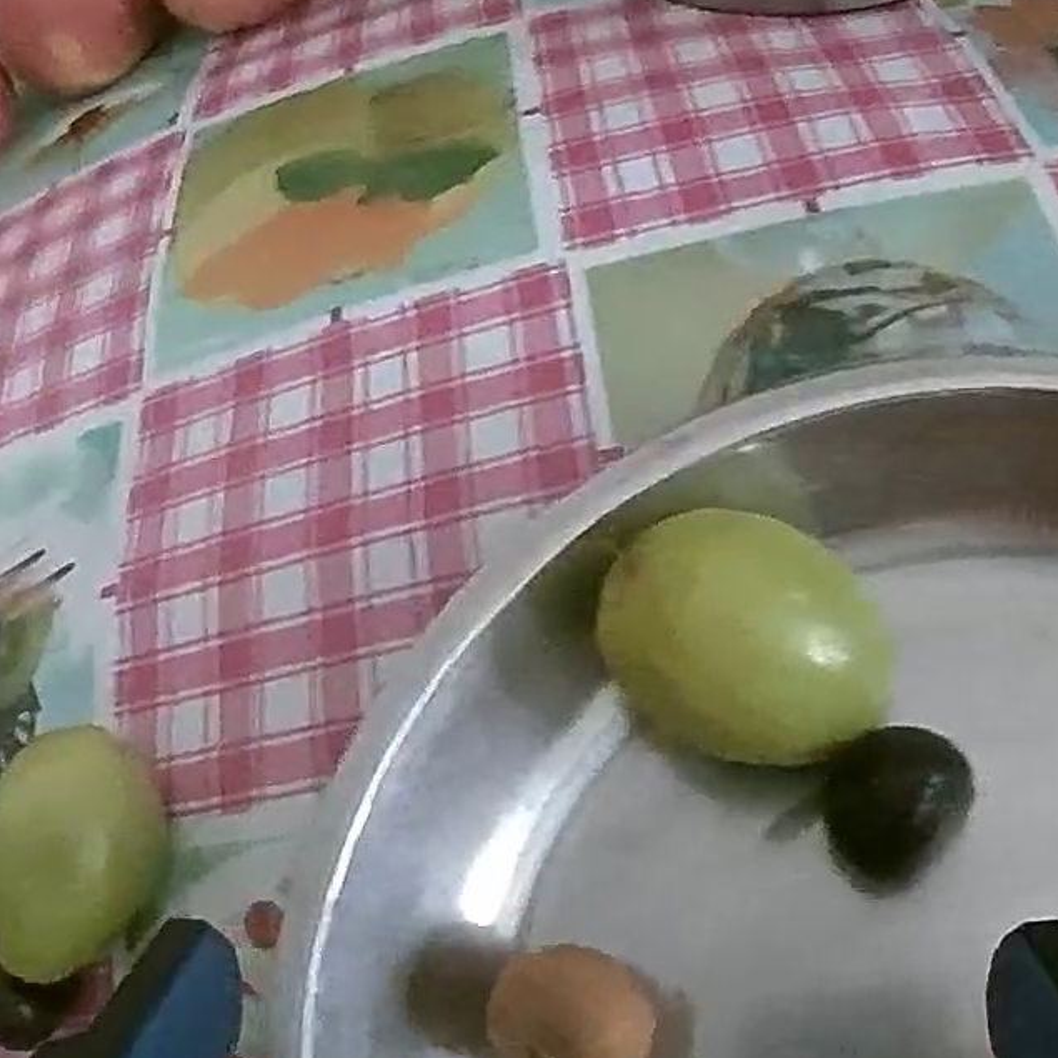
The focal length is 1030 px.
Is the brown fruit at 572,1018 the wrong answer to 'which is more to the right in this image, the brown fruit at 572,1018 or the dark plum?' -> yes
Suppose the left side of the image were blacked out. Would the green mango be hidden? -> no
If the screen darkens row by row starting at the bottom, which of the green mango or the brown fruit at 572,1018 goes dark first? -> the brown fruit
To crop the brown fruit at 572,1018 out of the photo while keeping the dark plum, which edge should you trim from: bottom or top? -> bottom
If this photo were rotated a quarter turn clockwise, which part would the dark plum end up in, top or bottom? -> bottom
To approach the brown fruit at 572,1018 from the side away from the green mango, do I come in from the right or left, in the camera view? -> left
